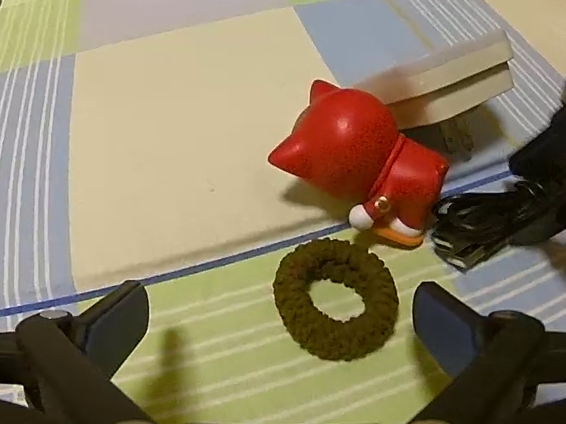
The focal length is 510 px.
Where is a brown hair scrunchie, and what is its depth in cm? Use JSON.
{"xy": [325, 337], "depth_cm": 17.0}
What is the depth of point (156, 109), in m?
0.253
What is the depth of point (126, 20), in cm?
31.2
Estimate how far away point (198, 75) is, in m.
0.272
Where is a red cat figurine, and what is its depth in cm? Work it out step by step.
Pixel: (348, 147)
Edge pixels: (301, 114), (428, 211)
Apparent span = √((428 − 301)² + (211 − 114)²) = 160 px
True span ≈ 6.2 cm
Distance from the camera = focal length × true span / apparent span = 510 × 6.2 / 160 = 19.8 cm
